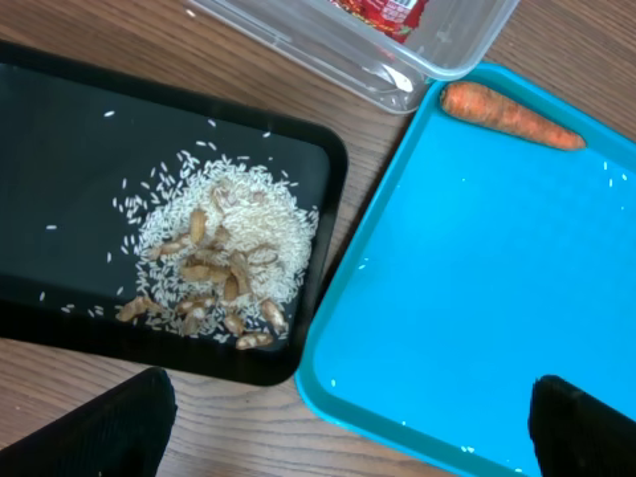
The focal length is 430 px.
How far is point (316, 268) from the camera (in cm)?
32.8
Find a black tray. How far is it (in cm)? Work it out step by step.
Position in the image: (41, 153)
Endpoints: (91, 351), (142, 80)
Apparent size = sqrt((142 - 91)**2 + (351 - 80)**2) = 276 px
True size ~ 19.7 cm
Depth = focal length * true size / apparent size = 430 * 19.7 / 276 = 30.7 cm
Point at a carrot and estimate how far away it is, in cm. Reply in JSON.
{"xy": [475, 104], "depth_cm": 30.5}
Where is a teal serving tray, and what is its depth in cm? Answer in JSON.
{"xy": [545, 260], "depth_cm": 35.4}
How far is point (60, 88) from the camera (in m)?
0.298
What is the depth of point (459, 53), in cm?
24.5
